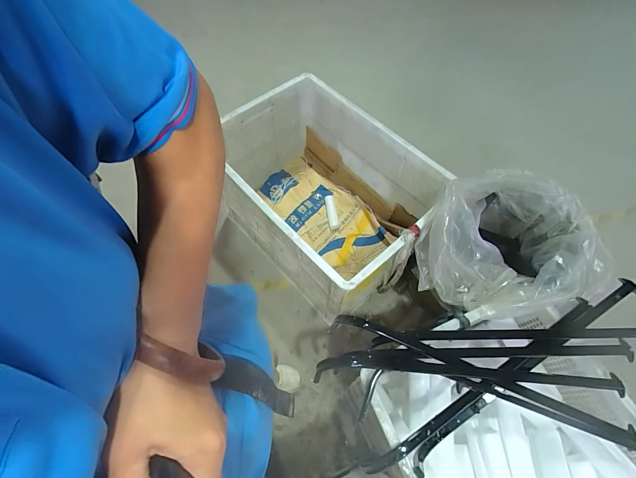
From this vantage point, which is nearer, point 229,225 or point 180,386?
point 180,386

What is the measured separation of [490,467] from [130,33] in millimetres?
1065

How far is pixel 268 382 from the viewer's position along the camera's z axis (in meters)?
0.40

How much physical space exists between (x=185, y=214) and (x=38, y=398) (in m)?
0.14

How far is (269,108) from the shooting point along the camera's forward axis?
138.2 centimetres

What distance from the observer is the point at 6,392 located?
121mm

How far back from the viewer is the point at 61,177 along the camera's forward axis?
0.18 metres

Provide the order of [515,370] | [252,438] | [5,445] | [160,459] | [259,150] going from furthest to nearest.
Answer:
1. [259,150]
2. [515,370]
3. [252,438]
4. [160,459]
5. [5,445]

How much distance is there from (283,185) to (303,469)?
3.940ft

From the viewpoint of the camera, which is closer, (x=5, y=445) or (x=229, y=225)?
(x=5, y=445)

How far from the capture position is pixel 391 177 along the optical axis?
1.38 metres

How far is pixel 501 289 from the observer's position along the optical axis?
2.989ft

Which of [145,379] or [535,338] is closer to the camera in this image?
[145,379]

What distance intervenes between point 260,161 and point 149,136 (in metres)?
1.20

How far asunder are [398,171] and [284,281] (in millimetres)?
682

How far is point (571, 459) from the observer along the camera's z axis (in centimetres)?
80.2

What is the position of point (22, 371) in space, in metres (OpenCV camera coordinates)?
(-0.114, 0.051, 0.125)

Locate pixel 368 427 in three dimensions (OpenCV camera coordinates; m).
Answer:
(0.176, 0.656, 1.122)

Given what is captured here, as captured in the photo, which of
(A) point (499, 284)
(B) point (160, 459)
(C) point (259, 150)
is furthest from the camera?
(C) point (259, 150)

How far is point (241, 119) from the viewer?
128.1 cm

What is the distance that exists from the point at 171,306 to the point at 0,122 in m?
0.13

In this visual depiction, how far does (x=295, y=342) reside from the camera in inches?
50.00

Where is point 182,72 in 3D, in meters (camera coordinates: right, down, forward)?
(-0.101, -0.124, 0.241)
